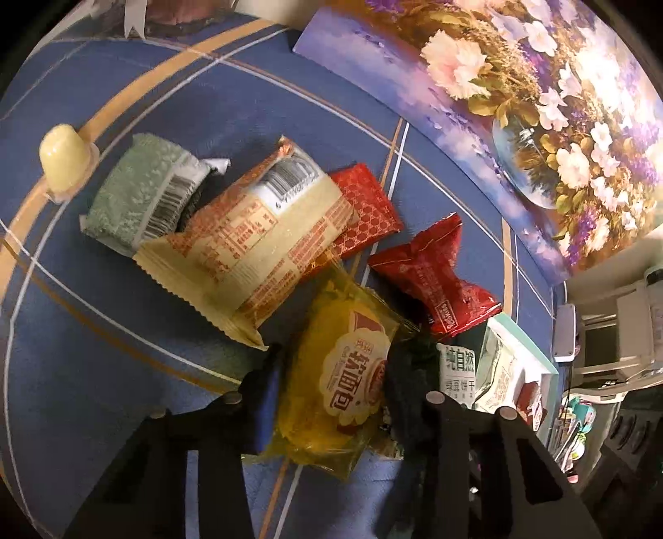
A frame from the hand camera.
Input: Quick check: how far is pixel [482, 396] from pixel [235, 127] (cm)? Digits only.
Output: 29.5
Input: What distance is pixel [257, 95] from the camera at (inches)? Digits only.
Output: 6.3
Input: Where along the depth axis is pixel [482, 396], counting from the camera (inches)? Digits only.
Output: 7.1
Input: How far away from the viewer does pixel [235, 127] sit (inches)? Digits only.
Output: 5.8
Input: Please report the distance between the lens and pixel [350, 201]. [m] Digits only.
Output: 0.163
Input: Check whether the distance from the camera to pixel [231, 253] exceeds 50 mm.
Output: yes
